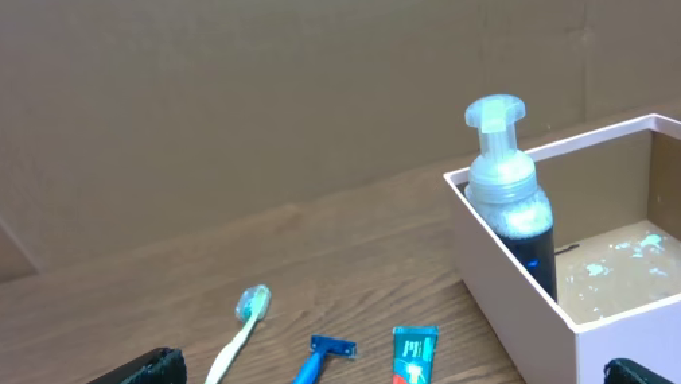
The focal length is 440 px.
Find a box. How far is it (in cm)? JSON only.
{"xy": [652, 175], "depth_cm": 38.1}
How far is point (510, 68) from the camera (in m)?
0.583
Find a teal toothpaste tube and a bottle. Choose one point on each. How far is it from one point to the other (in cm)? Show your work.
Teal toothpaste tube: at (415, 340), depth ~ 33.1 cm
Bottle: at (505, 196), depth ~ 27.1 cm
Offset in the image plane ~ 11.8 cm
Depth offset = 33.1 - 27.1 = 6.0 cm
Total distance = sqrt(offset in the image plane**2 + depth offset**2) = sqrt(11.8**2 + 6.0**2) = 13.2 cm
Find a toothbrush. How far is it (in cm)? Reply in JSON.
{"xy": [253, 301], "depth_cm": 41.6}
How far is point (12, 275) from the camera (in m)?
0.595
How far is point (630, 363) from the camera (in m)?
0.088
